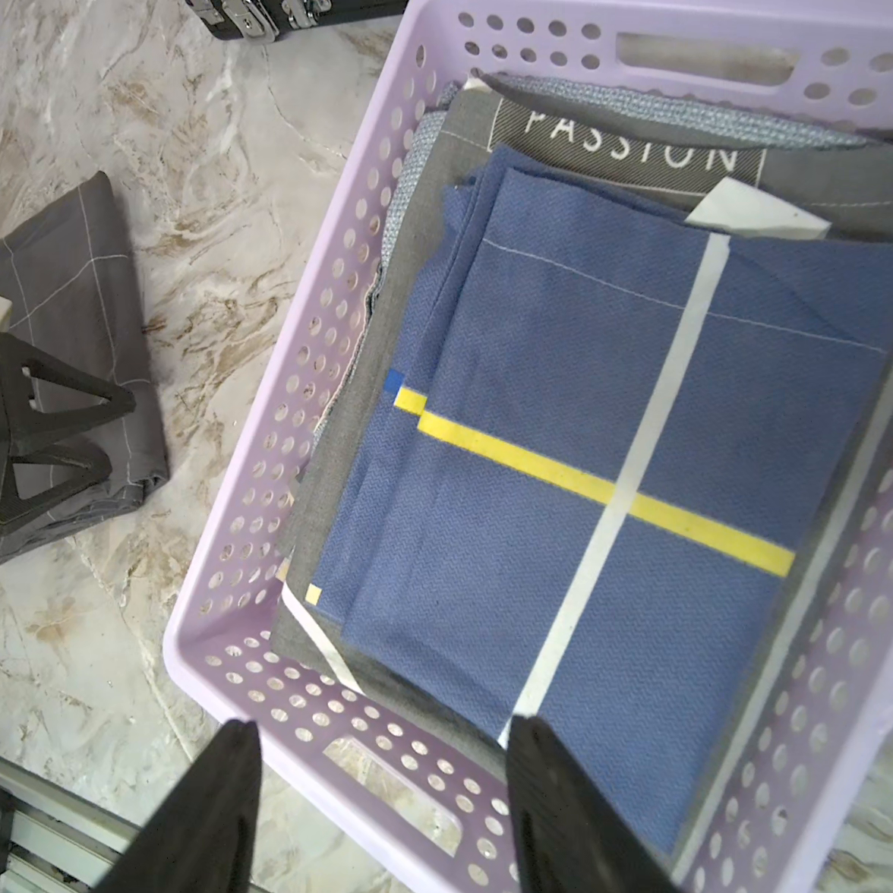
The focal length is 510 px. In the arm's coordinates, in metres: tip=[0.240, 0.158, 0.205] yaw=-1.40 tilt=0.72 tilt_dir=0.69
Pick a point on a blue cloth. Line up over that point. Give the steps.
Blue cloth: at (556, 282)
Spot straight below the gripper: (512, 631)
Gap right in the image: about 0.024 m
Gap up in the image: about 0.133 m
Image right, in the arm's axes = (cos(yaw), sin(yaw)) = (cos(-1.40), sin(-1.40)) = (0.170, -0.985)
Image up, in the arm's axes = (-sin(yaw), cos(yaw)) = (0.985, 0.170)
Move = gap right * image right + gap up * image up = 0.024 * (0.170, -0.985) + 0.133 * (0.985, 0.170) = (0.135, -0.001) m
Goal = tip + move = (0.240, 0.158) + (0.135, -0.001) = (0.375, 0.157) m
Length of the move = sqrt(0.135^2 + (-0.001)^2) = 0.135 m
Lined up already (within 0.02 m)? 0.135 >= 0.02, so no
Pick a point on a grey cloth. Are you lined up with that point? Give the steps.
Grey cloth: at (59, 267)
Spot straight below the gripper: (512, 631)
Gap right in the image: about -0.351 m
Gap up in the image: about 0.230 m
Image right, in the arm's axes = (cos(yaw), sin(yaw)) = (cos(-1.40), sin(-1.40)) = (0.170, -0.985)
Image up, in the arm's axes = (-sin(yaw), cos(yaw)) = (0.985, 0.170)
Move = gap right * image right + gap up * image up = -0.351 * (0.170, -0.985) + 0.230 * (0.985, 0.170) = (0.167, 0.385) m
Goal = tip + move = (0.240, 0.158) + (0.167, 0.385) = (0.407, 0.543) m
Length of the move = sqrt(0.167^2 + 0.385^2) = 0.420 m
Lined up (within 0.02 m)? 0.420 >= 0.02, so no
